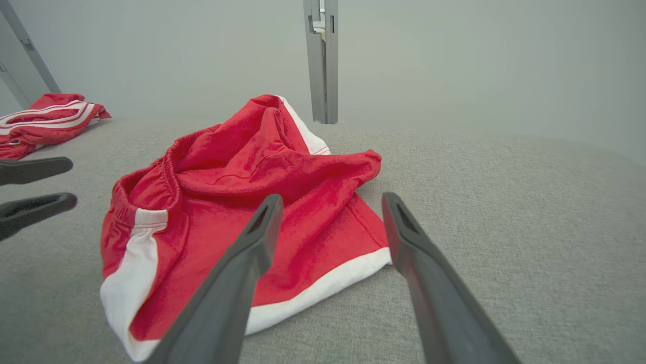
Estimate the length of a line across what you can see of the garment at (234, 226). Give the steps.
Actual span ≈ 24.2 cm
Edges: (100, 296), (377, 153)
Apparent span = √((377 - 100)² + (296 - 153)²) = 312 px
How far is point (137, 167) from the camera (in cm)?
31.6
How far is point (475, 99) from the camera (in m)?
0.60
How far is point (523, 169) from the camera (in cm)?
29.2
